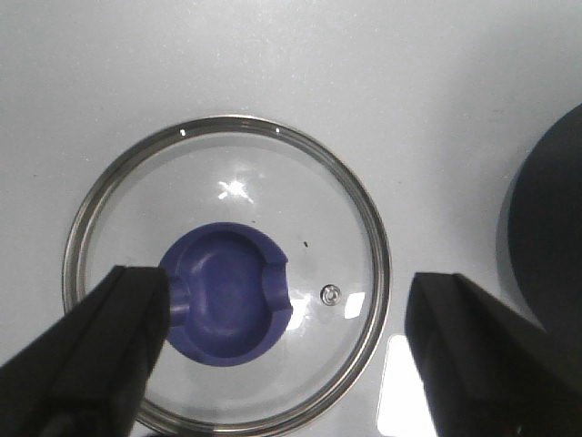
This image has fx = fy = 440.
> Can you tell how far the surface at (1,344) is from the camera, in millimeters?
241 mm
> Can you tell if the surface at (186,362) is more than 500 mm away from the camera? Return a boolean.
false
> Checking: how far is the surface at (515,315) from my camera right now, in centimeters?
8.6 cm
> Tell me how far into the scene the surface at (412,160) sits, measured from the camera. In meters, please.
0.260 m
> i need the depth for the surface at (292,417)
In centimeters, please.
24.2 cm
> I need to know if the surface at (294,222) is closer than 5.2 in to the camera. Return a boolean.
false
